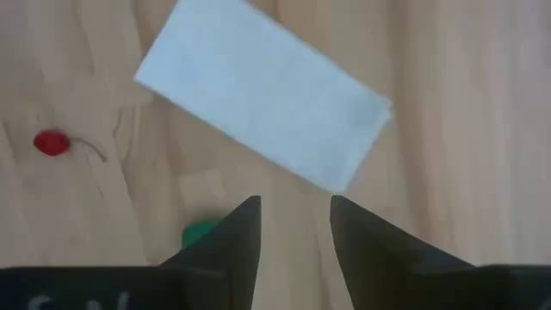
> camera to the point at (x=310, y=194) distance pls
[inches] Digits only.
12.0
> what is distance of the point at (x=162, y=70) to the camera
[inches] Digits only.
10.1
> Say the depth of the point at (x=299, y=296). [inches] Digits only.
12.8
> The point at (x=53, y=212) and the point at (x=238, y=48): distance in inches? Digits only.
9.3
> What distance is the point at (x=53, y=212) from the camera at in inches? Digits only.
10.5
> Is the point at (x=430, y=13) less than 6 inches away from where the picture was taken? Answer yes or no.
no
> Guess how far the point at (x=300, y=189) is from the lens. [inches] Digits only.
11.9
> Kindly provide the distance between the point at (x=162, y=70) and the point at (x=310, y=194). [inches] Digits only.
7.6
